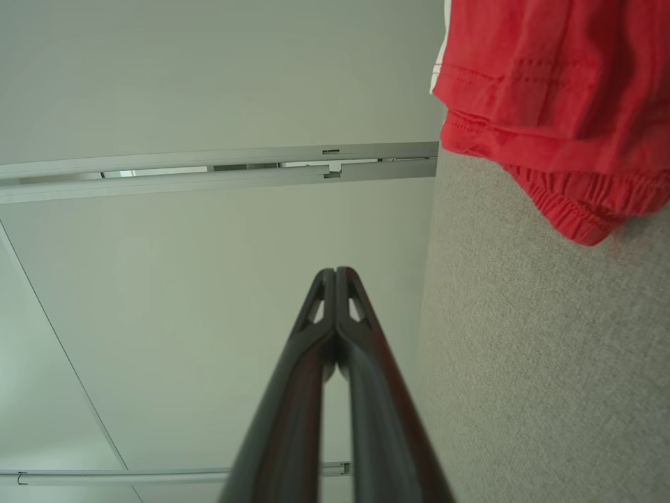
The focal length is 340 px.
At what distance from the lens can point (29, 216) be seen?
64.9 cm

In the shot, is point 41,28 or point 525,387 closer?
point 525,387

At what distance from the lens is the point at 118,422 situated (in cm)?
94.3

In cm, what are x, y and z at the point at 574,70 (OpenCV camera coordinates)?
(7.5, -5.6, 10.6)

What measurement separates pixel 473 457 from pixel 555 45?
36.8 cm

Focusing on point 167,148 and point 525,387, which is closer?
point 525,387

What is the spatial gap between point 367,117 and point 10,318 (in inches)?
36.21

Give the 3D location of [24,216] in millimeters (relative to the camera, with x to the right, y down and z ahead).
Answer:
(-617, -70, 648)

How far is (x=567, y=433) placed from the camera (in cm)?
21.0

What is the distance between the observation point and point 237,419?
3.118 feet

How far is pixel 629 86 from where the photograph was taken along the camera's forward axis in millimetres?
103

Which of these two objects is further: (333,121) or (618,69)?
(333,121)

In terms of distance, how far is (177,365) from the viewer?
84.6 cm

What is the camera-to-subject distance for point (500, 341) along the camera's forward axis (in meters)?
0.276

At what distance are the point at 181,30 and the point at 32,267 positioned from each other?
58.6 centimetres

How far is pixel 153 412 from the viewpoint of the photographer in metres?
0.929

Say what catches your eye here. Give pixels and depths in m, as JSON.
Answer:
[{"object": "garment", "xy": [583, 105], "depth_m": 0.107}]

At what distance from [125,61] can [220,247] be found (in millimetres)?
362
